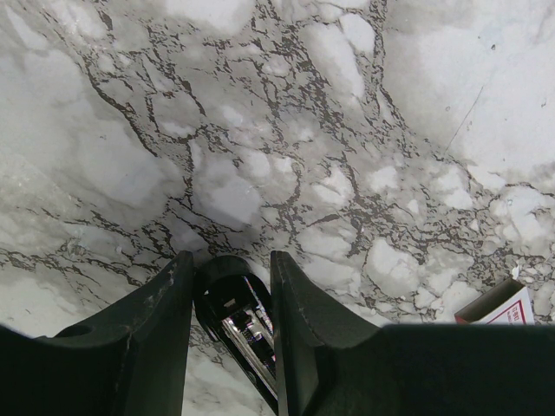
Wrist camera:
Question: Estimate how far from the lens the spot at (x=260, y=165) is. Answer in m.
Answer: Approximately 0.149 meters.

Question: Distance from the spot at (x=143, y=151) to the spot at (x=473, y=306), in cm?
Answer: Approximately 19.3 centimeters.

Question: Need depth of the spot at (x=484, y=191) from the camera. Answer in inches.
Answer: Approximately 7.6 inches.

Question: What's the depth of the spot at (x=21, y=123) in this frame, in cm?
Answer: Approximately 11.7 centimeters.

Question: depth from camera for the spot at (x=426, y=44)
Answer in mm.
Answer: Approximately 157 millimeters.

